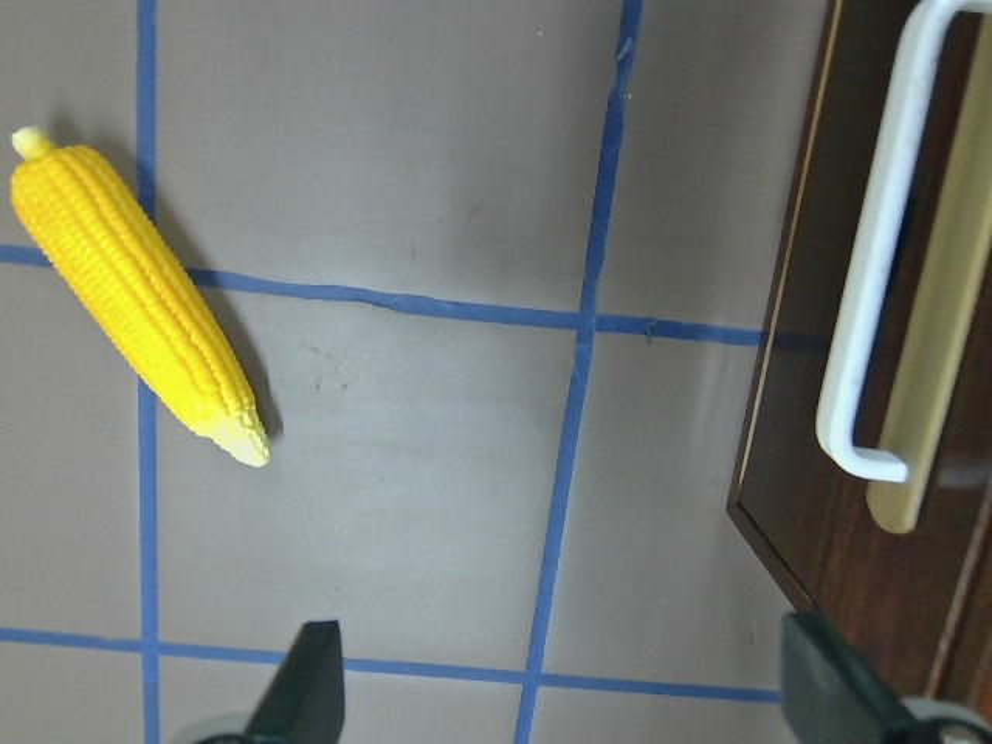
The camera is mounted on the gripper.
(1) Estimate the position of the white handle with respect to the gripper's fingertips: three numbers x, y, z in centimeters, camera axes x right, y down, z forward.
Solution: (12.1, -15.1, 7.2)
(2) From the gripper's fingertips, what is the position of the corn, in centimeters? Axes: x right, y down, z forward.
Solution: (-21.1, -13.7, 17.4)
